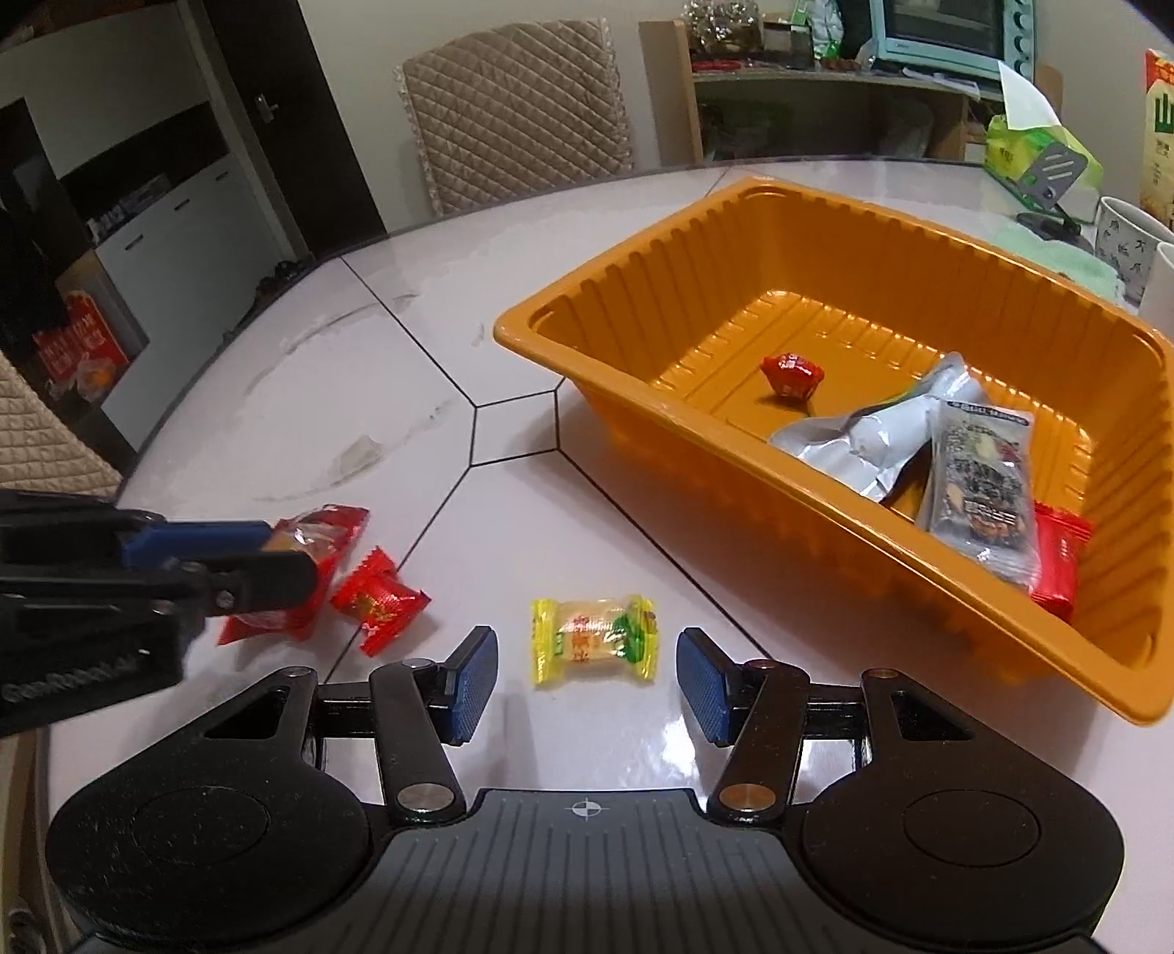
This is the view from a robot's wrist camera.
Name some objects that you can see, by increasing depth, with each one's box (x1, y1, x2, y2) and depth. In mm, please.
1. clear plastic snack packet: [918, 401, 1039, 590]; 145 mm
2. yellow wrapped candy: [531, 595, 659, 685]; 183 mm
3. red snack packet: [330, 547, 431, 657]; 205 mm
4. red snack packet: [761, 353, 825, 401]; 232 mm
5. red snack packet: [218, 504, 369, 645]; 240 mm
6. orange plastic basket: [495, 180, 1174, 724]; 266 mm
7. beige quilted chair: [398, 20, 632, 214]; 866 mm

